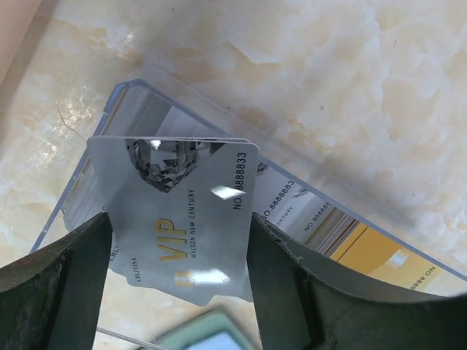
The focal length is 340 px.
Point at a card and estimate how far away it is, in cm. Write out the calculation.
Position in the image: (175, 184)
Edge pixels: (109, 215), (250, 219)
Apparent size = √((250 - 109)² + (219 - 215)²) = 141 px
Real size ≈ 5.4 cm
Distance = focal length × real size / apparent size = 340 × 5.4 / 141 = 13.0 cm
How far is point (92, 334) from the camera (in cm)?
11.3
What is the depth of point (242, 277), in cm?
14.6
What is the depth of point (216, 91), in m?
0.160
